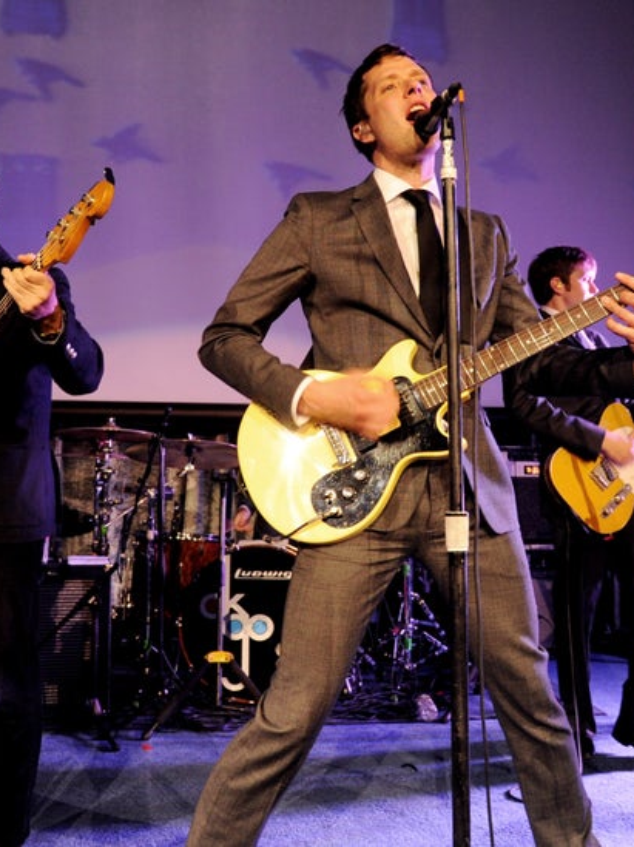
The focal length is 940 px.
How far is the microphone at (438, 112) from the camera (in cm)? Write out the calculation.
Edges: (462, 87), (416, 133)
True span across the line of sight: about 16.0 cm
Span in pixels = sqrt((462 - 416)^2 + (133 - 87)^2) = 65 px
Distance from the camera = focal length * true span / span in pixels = 940 * 16.0 / 65 = 231.4 cm
